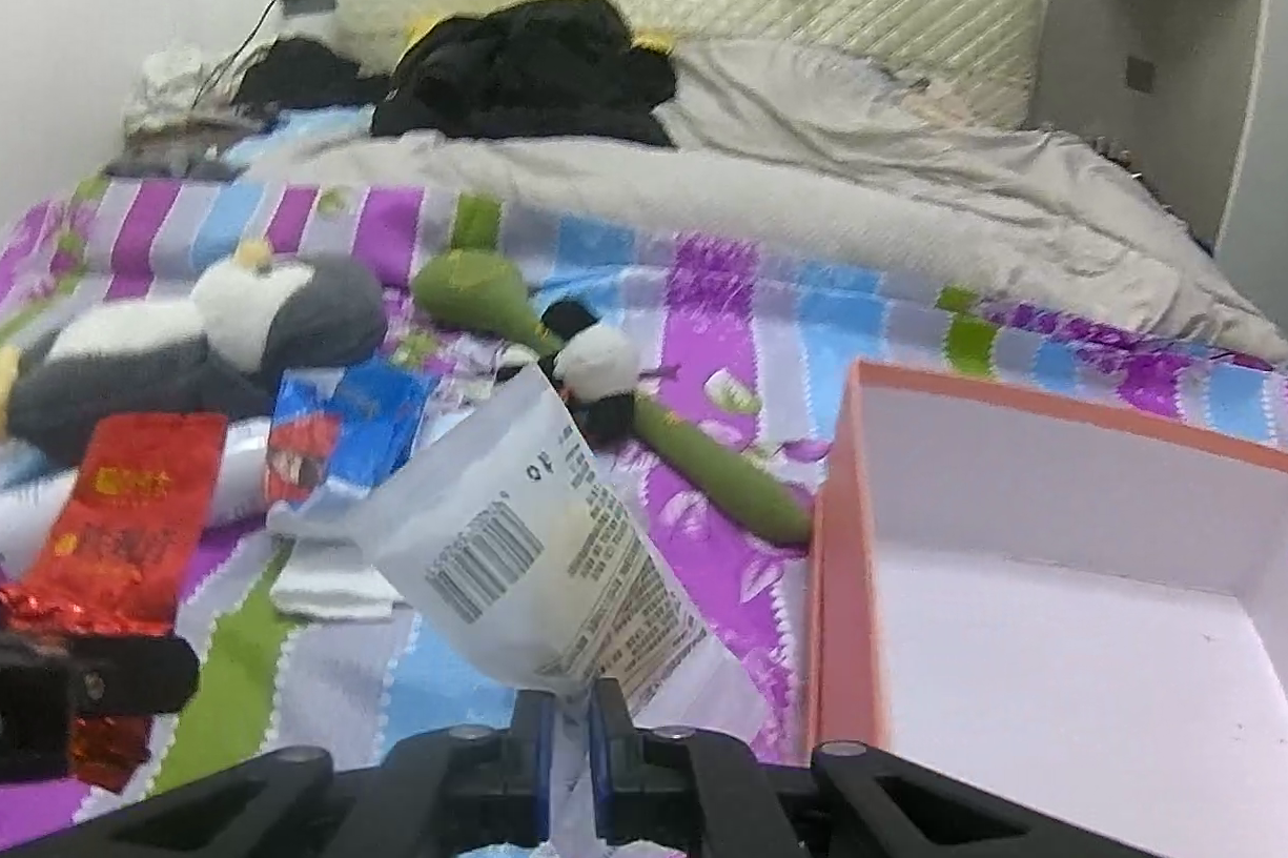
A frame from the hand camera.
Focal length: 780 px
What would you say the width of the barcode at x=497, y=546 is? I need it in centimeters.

1.4 centimeters

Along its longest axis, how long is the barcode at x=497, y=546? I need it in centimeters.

2.2 centimeters

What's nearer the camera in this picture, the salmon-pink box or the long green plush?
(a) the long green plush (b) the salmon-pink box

b

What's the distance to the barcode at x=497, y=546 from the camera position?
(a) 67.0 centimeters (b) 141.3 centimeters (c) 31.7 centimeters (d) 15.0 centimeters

d

